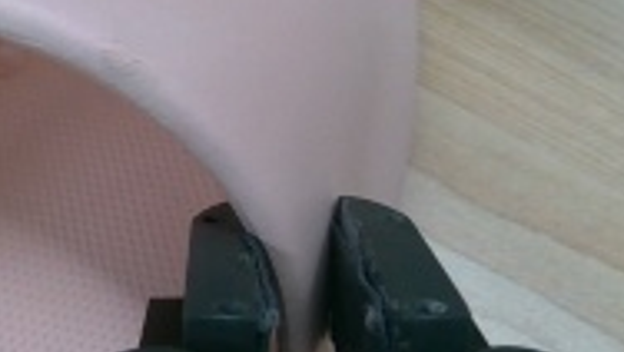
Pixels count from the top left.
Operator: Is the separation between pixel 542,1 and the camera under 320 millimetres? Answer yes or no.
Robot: yes
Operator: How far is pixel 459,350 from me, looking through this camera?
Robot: approx. 75 millimetres
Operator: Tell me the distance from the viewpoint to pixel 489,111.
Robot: approx. 167 millimetres
